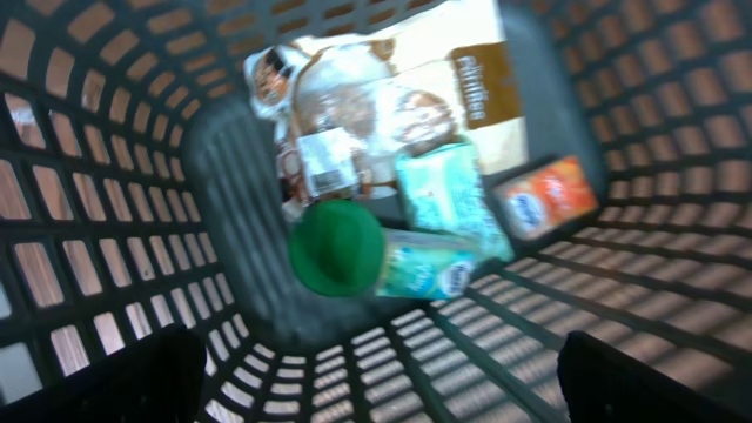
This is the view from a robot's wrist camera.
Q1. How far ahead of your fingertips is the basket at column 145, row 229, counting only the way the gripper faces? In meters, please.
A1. Roughly 0.131 m ahead of the tips.

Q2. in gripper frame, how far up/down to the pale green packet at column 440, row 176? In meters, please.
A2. You'd move 0.043 m down.

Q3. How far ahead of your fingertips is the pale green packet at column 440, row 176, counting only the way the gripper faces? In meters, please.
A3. Roughly 0.232 m ahead of the tips.

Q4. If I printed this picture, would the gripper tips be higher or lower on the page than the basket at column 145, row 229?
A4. The gripper tips are lower in the picture.

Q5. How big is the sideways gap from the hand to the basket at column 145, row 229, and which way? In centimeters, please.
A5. That's 14.0 cm left.

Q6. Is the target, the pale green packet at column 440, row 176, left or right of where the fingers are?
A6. Right!

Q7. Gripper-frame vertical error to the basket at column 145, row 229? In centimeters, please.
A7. Shift 3.9 cm down.

